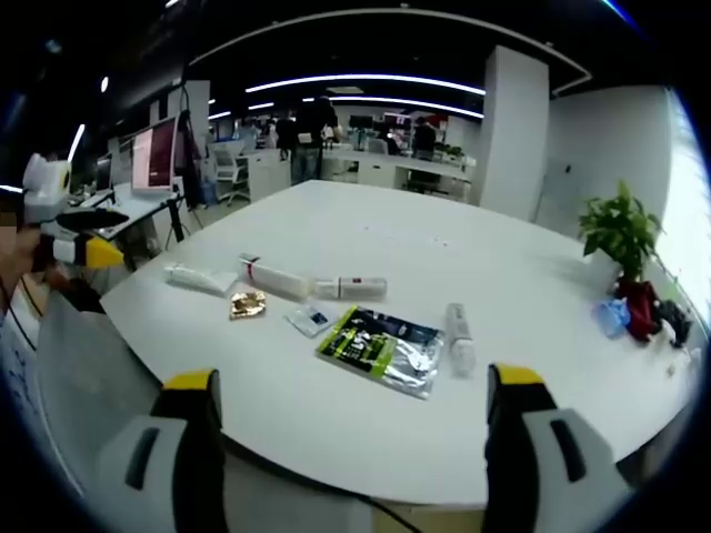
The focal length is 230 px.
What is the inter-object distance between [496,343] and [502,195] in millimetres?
2590

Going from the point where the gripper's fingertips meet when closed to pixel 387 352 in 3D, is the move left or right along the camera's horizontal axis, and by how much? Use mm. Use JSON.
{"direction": "right", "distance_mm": 34}

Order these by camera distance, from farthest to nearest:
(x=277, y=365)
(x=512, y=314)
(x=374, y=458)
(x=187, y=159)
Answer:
(x=187, y=159)
(x=512, y=314)
(x=277, y=365)
(x=374, y=458)

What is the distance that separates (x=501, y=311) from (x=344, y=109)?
18.375 feet

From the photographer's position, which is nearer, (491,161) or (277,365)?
(277,365)

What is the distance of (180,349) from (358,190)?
981 mm

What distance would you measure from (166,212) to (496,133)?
3431 millimetres

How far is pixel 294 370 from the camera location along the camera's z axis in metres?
0.268

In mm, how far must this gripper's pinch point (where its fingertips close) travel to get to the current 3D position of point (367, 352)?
180

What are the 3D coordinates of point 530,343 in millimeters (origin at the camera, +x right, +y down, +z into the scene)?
(309, 137, 303)

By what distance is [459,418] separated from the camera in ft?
0.695

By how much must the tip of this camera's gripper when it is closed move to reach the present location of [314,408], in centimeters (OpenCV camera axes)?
(-5.5, 10.7, 9.8)

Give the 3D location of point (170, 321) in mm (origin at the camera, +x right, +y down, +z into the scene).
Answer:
(-316, 97, 302)

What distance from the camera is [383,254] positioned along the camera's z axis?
538mm

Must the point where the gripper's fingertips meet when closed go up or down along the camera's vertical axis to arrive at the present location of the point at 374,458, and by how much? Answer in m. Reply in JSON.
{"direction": "down", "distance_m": 0.141}

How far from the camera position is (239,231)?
614 millimetres

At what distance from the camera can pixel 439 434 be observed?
196mm

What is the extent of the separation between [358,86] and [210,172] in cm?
369.4

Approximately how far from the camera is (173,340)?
0.271 metres

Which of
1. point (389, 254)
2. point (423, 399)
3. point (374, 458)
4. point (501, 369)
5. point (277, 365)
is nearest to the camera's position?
point (501, 369)

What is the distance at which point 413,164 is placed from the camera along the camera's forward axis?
2437 mm

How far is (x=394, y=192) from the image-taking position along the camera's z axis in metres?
1.079

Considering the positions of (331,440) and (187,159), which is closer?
(331,440)

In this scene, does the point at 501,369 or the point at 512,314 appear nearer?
the point at 501,369

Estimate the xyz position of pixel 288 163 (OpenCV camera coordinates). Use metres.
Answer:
(-0.783, -1.217, 2.534)

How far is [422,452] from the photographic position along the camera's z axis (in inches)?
7.04

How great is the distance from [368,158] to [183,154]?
111.69 inches
